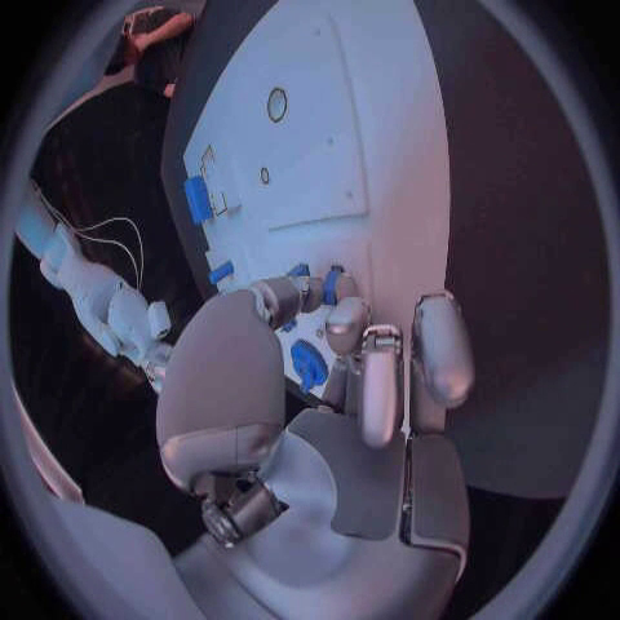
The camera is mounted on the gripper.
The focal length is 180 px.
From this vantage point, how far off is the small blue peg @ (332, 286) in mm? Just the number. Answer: 122
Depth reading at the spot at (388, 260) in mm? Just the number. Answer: 110
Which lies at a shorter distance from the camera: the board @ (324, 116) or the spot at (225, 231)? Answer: board @ (324, 116)
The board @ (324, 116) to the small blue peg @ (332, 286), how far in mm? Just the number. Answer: 93
